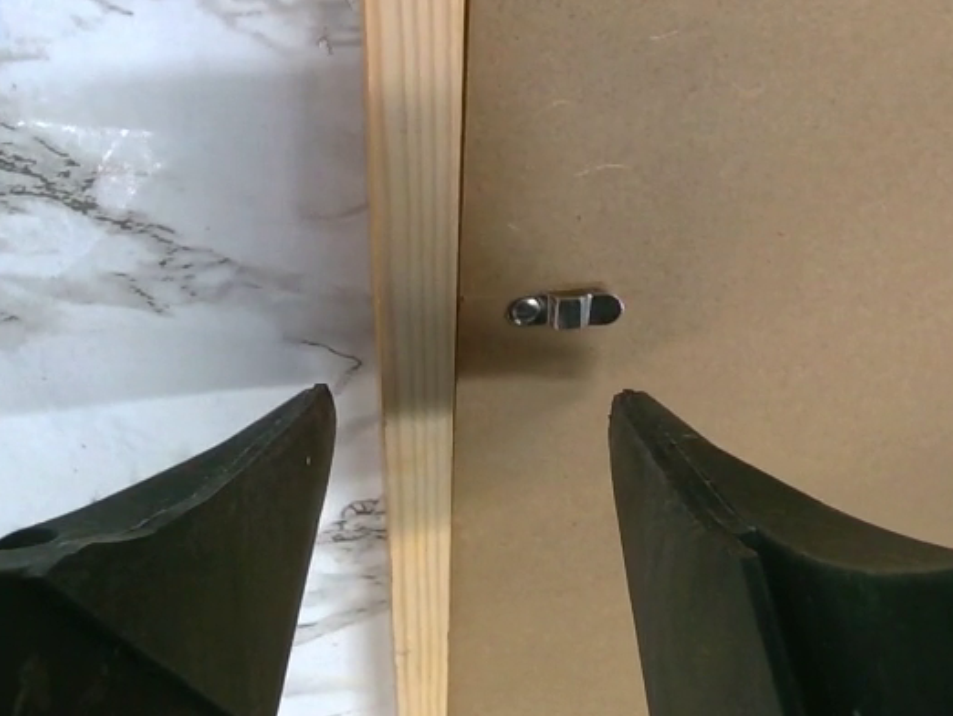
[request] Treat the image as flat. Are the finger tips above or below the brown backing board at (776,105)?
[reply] The finger tips appear below the brown backing board at (776,105) in the image.
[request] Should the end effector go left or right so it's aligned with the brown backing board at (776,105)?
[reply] That's right.
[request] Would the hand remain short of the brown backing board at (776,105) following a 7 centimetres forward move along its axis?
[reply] nope
